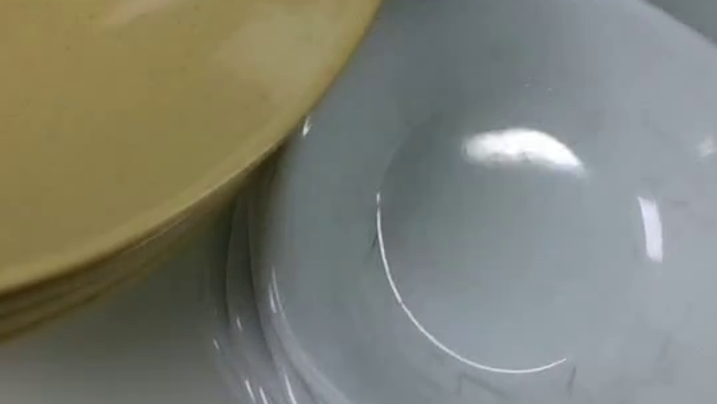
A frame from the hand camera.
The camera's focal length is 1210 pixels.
Measured from the camera, the surface at (228, 193) is 0.221 meters away.
A straight line from the surface at (697, 122) to the surface at (432, 331) would be 0.086 meters long.
Seen from the camera, the surface at (682, 72) lies at a depth of 0.307 meters.
The surface at (697, 122) sits 0.305 meters from the camera.
The scene depth at the surface at (420, 142) is 0.310 meters.
The estimated distance from the surface at (286, 280) to the surface at (228, 193) is 0.064 meters.
Along the camera's viewing axis, the surface at (692, 347) is 0.300 meters out.
The camera's distance to the surface at (286, 280) comes out to 0.281 meters.
